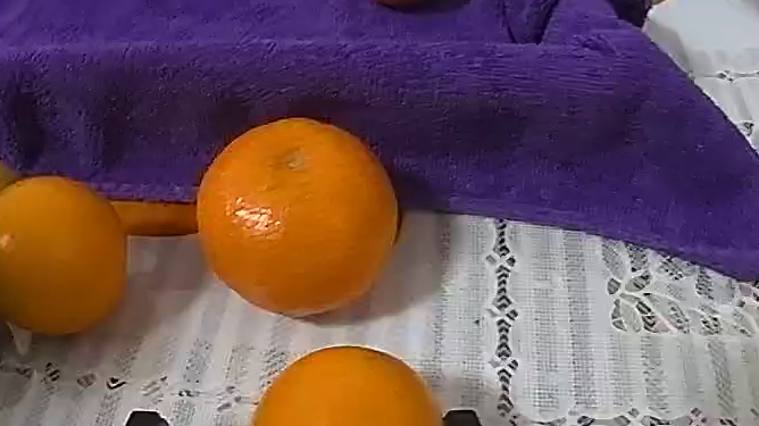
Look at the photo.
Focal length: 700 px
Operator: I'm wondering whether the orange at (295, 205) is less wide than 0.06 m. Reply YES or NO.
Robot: YES
